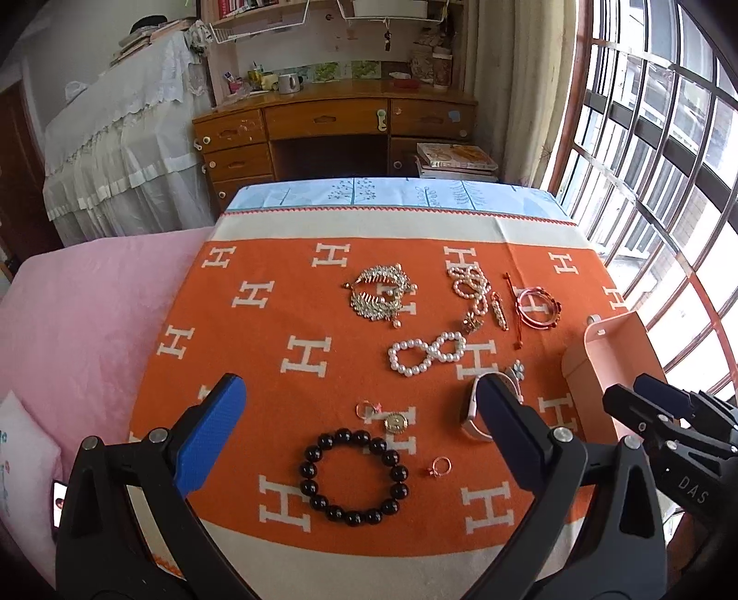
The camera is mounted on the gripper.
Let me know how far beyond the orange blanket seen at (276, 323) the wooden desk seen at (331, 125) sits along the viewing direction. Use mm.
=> 668
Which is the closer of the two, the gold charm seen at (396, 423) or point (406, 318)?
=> gold charm seen at (396, 423)
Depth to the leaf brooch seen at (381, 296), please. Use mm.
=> 328
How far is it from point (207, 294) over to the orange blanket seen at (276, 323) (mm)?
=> 119
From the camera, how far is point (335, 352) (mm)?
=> 281
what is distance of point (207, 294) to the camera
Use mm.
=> 339
